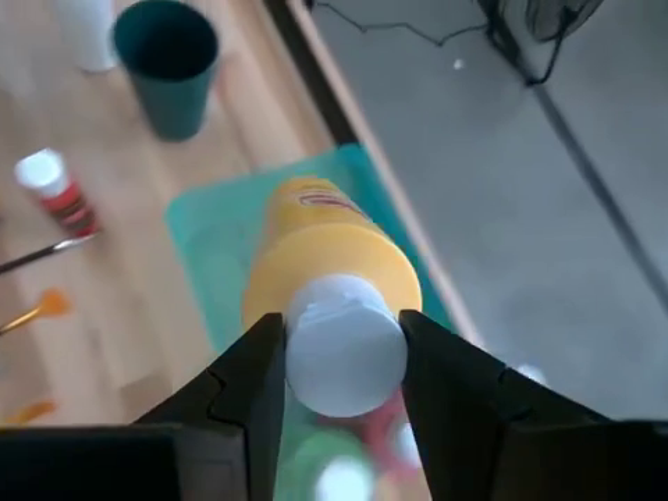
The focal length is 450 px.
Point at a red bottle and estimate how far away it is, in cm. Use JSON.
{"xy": [42, 176], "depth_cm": 30.3}
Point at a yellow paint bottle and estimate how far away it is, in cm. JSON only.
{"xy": [333, 277], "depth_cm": 10.7}
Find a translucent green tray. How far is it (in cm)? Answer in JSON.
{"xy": [216, 215], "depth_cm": 42.3}
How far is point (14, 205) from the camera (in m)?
0.390
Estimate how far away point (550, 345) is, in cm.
142.3
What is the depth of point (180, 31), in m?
0.375
